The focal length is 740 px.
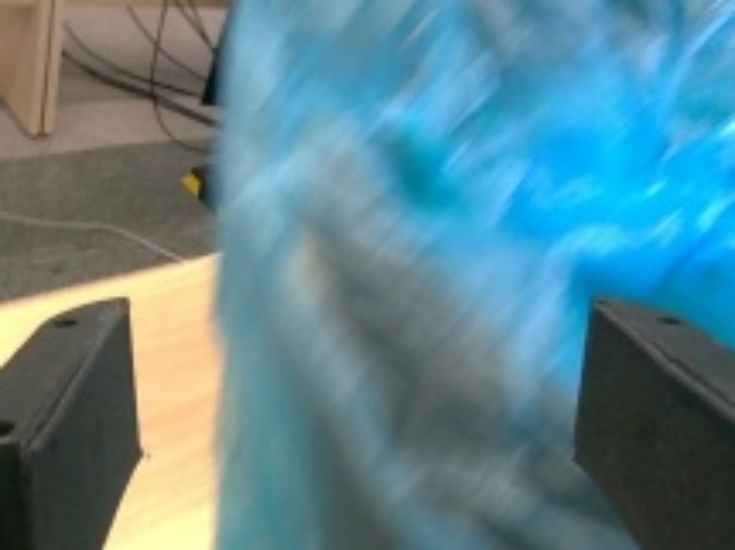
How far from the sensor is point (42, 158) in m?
1.653

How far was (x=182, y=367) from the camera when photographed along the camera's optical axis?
1.571 feet

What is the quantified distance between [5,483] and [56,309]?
0.449 m

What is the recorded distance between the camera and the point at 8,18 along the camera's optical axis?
1645 millimetres

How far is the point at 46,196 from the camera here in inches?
61.01

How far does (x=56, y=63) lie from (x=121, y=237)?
0.444m

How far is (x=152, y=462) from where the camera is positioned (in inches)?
16.40

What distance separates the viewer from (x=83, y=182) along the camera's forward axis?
163.4 cm

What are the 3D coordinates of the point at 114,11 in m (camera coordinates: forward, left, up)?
(2.232, 0.779, 0.809)

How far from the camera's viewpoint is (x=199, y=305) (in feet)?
1.740

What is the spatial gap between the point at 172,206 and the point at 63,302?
123.8 centimetres

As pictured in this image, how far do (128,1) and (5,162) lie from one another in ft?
1.509

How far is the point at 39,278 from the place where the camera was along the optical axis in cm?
136.2

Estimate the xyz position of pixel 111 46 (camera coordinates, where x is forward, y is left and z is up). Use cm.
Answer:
(214.3, 75.9, 67.7)
